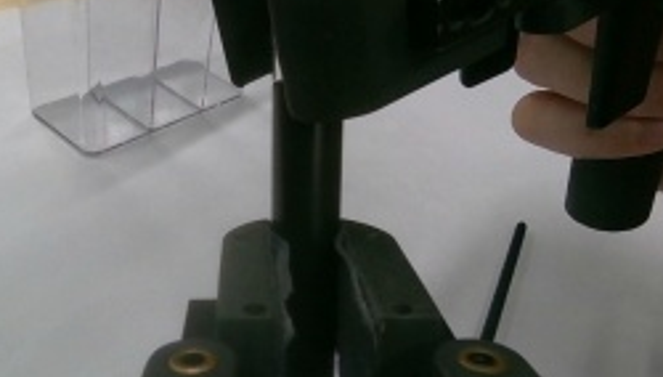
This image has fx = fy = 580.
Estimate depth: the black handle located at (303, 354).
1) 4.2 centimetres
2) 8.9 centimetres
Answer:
2) 8.9 centimetres
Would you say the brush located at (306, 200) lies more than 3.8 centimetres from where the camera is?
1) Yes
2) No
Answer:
1) Yes
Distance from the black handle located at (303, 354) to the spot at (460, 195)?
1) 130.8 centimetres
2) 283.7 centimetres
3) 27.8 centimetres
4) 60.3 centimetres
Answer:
3) 27.8 centimetres
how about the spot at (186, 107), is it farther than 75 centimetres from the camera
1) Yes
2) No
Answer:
2) No
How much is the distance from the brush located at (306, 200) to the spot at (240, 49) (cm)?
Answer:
2.7 centimetres.
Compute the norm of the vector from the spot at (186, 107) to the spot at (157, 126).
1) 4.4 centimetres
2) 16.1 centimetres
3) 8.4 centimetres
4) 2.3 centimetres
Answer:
4) 2.3 centimetres
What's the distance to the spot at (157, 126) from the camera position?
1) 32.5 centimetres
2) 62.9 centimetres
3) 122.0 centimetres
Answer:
1) 32.5 centimetres
